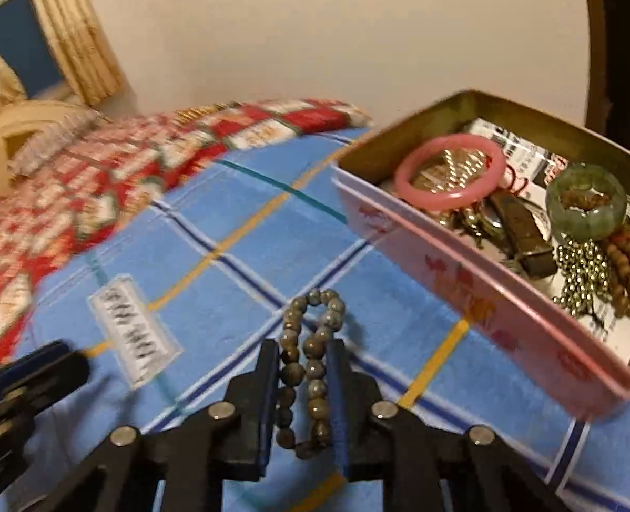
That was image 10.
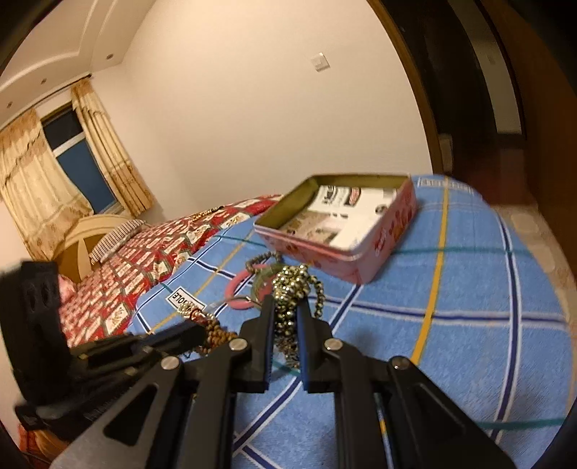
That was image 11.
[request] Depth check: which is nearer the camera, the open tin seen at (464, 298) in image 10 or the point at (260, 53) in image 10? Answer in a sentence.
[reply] The open tin seen at (464, 298) in image 10 is closer to the camera.
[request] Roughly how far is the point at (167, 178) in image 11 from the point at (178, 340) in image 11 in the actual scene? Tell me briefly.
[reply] approx 257.1 cm
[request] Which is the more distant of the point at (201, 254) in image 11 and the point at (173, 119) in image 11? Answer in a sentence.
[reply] The point at (173, 119) in image 11 sits farther back.
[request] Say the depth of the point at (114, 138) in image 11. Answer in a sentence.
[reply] I'd estimate 163.6 cm.
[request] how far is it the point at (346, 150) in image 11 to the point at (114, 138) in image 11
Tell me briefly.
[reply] 229.7 cm or so.
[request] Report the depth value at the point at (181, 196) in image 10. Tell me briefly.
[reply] 27.9 cm from the camera.
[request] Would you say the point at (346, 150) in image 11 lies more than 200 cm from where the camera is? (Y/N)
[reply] N
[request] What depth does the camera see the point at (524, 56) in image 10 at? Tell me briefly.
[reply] Looks like 77.3 cm.
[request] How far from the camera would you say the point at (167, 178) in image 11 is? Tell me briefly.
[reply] Approximately 220.3 cm.
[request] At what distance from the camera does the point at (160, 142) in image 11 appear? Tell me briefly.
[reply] Roughly 201.6 cm from the viewpoint.
